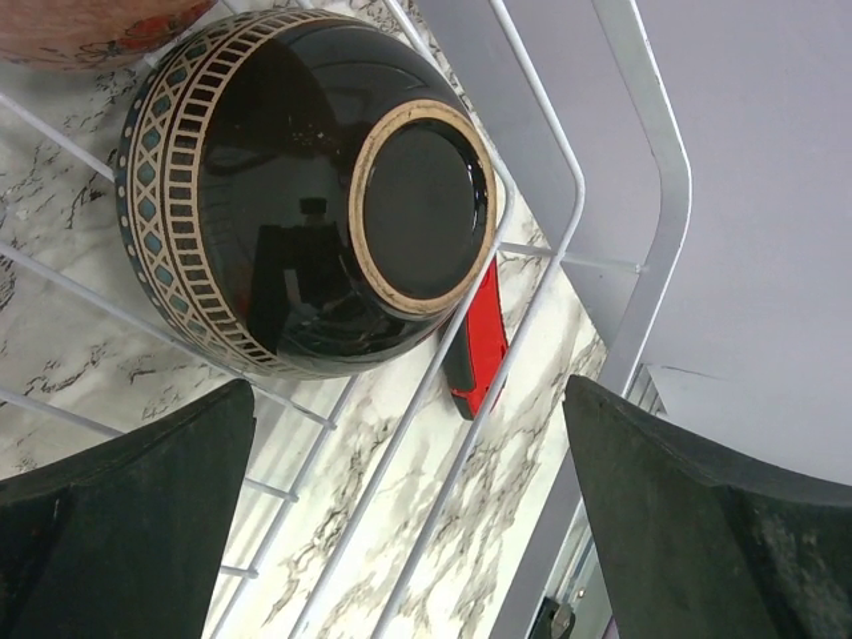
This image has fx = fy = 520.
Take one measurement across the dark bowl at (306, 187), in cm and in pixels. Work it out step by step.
Physical span ~ 9.5 cm
Opposite edges: (115, 202), (494, 184)
Span in the image = sqrt((494 - 115)**2 + (202 - 184)**2) = 379 px
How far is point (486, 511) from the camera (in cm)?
33.2
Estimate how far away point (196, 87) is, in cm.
11.0
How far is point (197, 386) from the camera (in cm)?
18.6
